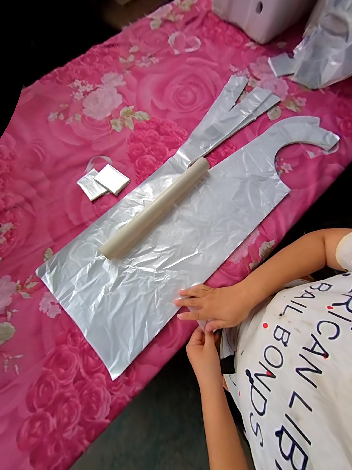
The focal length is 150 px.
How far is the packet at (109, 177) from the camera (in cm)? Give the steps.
Opposite edges: (100, 170), (123, 188)
True size ≈ 8.5 cm
Apparent size = sqrt((123 - 100)^2 + (188 - 170)^2) = 29 px
Depth = focal length * true size / apparent size = 150 * 8.5 / 29 = 44.0 cm
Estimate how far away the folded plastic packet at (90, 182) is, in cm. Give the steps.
Opposite edges: (86, 173), (102, 195)
True size ≈ 7.9 cm
Apparent size = sqrt((102 - 86)^2 + (195 - 173)^2) = 27 px
Depth = focal length * true size / apparent size = 150 * 7.9 / 27 = 43.9 cm
